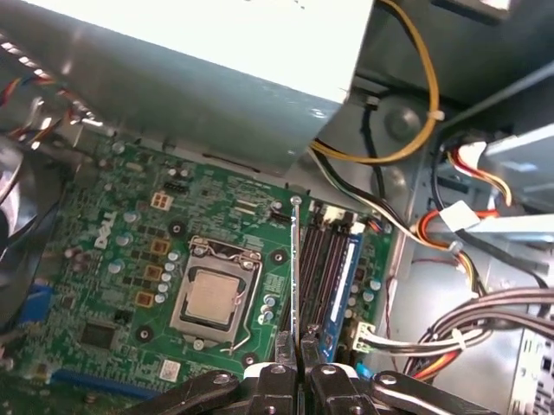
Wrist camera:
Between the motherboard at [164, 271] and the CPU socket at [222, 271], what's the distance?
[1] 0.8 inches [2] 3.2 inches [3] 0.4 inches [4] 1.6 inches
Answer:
[4]
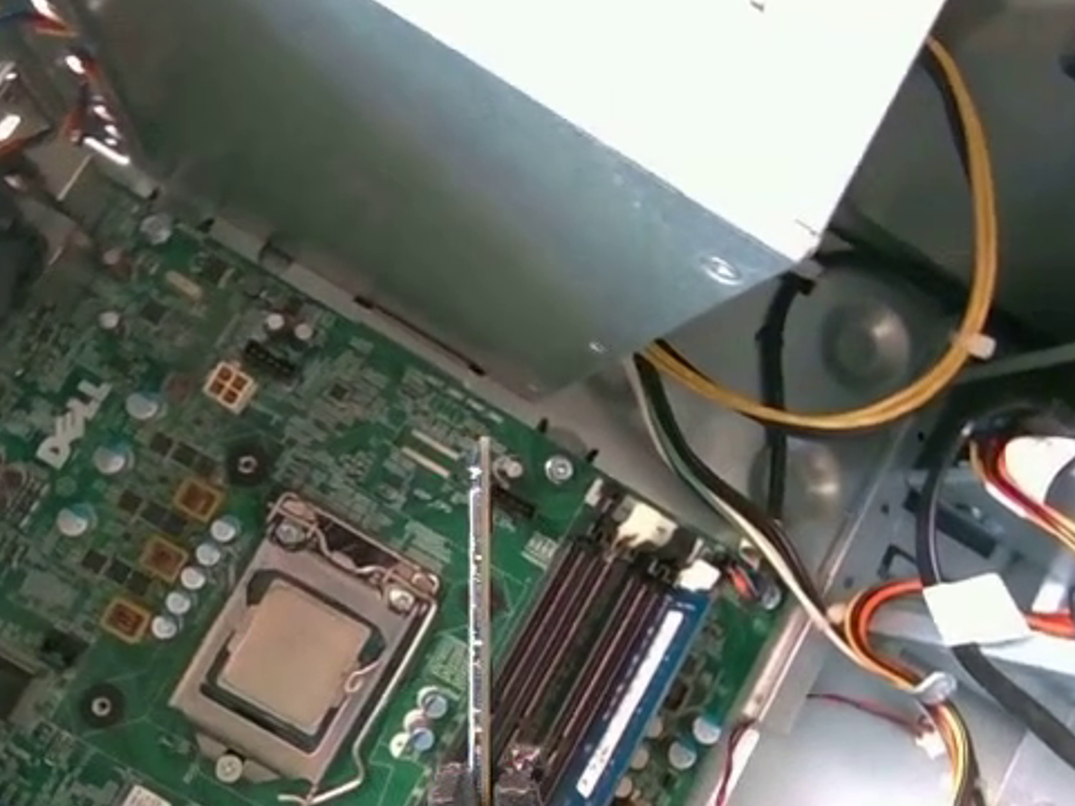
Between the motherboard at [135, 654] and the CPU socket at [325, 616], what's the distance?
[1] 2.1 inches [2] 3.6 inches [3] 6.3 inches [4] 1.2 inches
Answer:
[1]
